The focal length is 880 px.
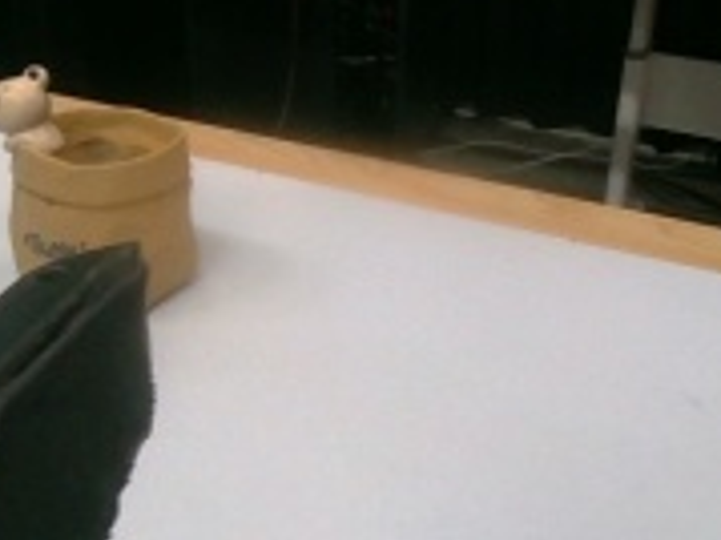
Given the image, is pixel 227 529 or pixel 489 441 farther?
pixel 489 441

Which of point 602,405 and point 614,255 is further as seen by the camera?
point 614,255

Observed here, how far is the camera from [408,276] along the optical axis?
0.44 m

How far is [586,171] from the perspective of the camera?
2.12m

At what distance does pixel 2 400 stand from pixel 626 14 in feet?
7.09

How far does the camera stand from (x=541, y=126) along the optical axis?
2283mm

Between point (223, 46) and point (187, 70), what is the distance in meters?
0.12

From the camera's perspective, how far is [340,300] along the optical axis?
0.42 m

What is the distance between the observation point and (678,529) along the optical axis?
0.29m

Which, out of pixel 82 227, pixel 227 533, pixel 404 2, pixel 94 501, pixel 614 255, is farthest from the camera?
pixel 404 2

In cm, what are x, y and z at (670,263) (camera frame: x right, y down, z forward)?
(16.2, -0.3, 44.8)

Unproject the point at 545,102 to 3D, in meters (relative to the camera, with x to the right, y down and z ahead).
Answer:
(0.485, -0.436, 2.248)

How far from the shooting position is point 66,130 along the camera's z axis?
420mm

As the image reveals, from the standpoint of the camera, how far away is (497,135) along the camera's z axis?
2.33 metres

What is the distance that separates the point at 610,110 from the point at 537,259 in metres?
1.84

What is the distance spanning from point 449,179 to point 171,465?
0.33 meters

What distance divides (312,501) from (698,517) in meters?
0.13

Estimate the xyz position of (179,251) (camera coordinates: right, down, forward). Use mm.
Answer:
(-83, -9, 409)

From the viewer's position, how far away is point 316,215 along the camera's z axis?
0.50m

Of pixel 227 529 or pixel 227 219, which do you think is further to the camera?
pixel 227 219

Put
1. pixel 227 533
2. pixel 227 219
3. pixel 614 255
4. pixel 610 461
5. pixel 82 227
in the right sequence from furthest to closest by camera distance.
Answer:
1. pixel 227 219
2. pixel 614 255
3. pixel 82 227
4. pixel 610 461
5. pixel 227 533

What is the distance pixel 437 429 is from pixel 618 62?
6.406ft

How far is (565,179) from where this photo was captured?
2.06 meters
